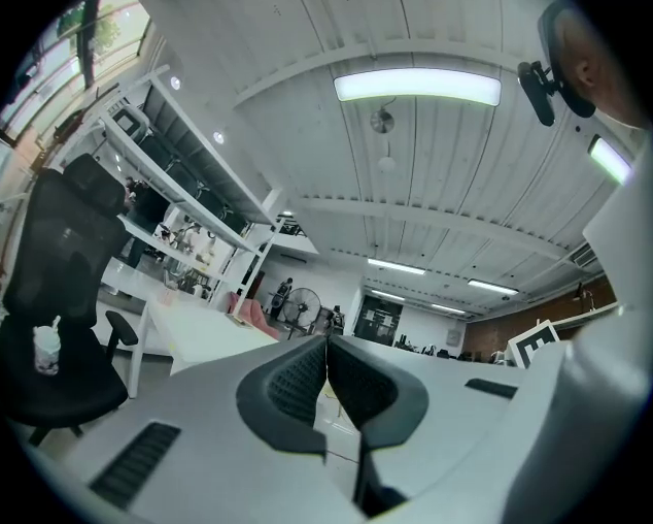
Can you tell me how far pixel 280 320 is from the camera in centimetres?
530.8

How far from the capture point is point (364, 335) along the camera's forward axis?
6.35m

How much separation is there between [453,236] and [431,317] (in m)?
5.27

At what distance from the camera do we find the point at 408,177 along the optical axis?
5.978ft

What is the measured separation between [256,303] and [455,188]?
349.7 centimetres

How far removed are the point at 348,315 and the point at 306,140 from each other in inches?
195.52

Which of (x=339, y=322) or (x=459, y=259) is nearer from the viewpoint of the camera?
(x=459, y=259)

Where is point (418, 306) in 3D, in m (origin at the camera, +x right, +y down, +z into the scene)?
(4.072, 1.991, 6.193)

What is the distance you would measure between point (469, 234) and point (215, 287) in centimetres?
414.0

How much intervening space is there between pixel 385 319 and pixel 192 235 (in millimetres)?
7886

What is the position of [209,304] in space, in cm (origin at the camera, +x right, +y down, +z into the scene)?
(-161.8, 59.5, 183.6)

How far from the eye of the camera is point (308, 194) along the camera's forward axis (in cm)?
292.0

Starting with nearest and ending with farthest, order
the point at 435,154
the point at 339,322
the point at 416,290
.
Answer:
the point at 435,154
the point at 339,322
the point at 416,290

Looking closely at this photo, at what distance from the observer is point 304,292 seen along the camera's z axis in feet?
11.20

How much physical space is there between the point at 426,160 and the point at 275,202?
2.30m

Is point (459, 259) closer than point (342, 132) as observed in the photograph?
No

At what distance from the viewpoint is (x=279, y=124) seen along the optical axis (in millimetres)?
1671

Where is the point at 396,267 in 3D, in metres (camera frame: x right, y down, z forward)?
(1.557, 0.128, 3.327)

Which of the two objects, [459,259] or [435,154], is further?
[459,259]

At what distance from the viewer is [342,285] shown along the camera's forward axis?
5.58m

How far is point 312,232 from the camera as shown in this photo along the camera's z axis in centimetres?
395.7

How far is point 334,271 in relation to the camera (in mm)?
5833

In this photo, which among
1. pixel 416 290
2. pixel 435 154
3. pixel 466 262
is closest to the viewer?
pixel 435 154
